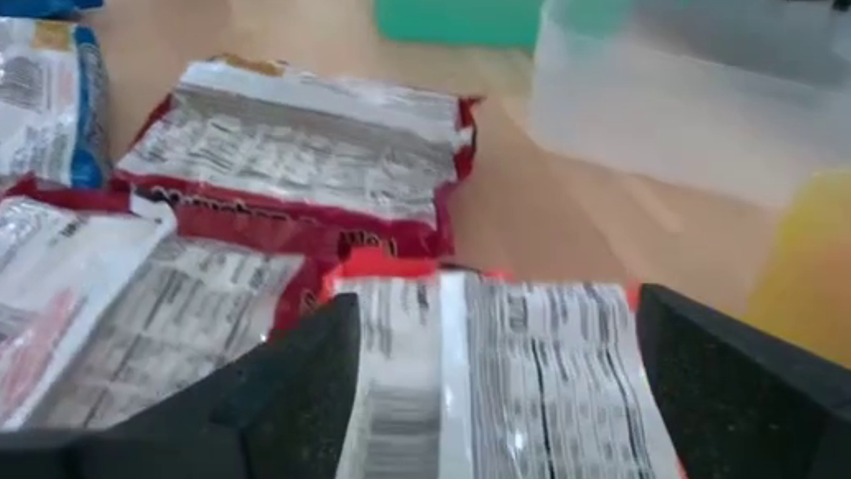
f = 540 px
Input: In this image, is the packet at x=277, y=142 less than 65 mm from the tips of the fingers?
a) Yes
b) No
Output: b)
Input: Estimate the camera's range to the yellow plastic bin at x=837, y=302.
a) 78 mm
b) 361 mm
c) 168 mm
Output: c)
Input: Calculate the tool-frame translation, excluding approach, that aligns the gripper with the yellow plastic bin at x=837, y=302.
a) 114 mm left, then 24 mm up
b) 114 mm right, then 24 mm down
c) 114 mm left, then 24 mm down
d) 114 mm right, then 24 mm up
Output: b)
